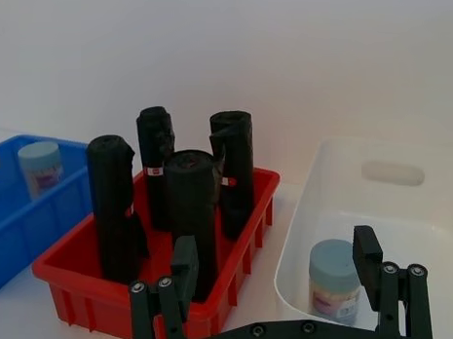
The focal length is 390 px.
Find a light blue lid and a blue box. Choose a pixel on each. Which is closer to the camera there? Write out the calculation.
Light blue lid: at (331, 264), depth ≈ 33.3 cm
Blue box: at (5, 229), depth ≈ 39.5 cm
Compare the depths: 33.3 < 39.5
Closer to the camera: light blue lid
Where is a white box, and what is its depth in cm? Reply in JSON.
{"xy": [437, 214], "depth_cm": 48.8}
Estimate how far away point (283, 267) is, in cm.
30.1
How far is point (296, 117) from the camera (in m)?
0.569
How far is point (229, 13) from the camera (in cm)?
54.3
